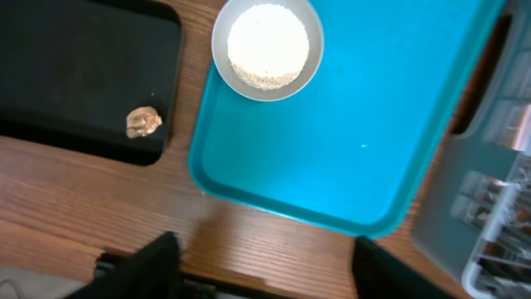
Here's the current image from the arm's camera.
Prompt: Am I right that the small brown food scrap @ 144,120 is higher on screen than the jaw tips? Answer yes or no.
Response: yes

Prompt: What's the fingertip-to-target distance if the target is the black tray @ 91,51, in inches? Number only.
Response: 14.1

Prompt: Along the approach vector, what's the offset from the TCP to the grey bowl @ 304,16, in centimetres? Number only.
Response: 26.4

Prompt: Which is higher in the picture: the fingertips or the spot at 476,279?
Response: the fingertips

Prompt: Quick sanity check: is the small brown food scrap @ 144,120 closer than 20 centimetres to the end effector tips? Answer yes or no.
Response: no

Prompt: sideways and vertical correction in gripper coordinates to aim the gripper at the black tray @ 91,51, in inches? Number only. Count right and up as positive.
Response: -8.6, 1.4

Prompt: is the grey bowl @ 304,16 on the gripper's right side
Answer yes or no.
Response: yes

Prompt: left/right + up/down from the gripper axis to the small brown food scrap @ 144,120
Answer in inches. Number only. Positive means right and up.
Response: -6.0, -1.7

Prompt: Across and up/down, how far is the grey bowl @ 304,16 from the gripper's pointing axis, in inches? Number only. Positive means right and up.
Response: 1.7, 2.9

